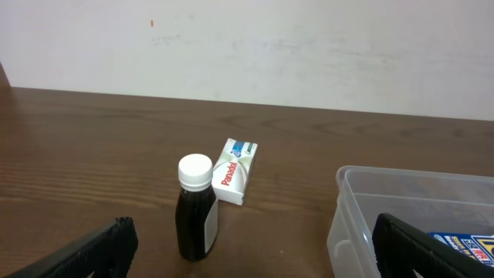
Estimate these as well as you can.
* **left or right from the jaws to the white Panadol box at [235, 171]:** left
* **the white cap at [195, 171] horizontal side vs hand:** left
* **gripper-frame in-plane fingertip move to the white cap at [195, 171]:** 1.8 in to the left, then 1.8 in down
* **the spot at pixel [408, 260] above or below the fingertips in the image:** below
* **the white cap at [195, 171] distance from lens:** 8.4 in
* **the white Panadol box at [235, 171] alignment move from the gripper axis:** 0.7 in to the left, then 4.7 in down
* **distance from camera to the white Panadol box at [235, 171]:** 13.6 in
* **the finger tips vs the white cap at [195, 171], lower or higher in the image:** lower
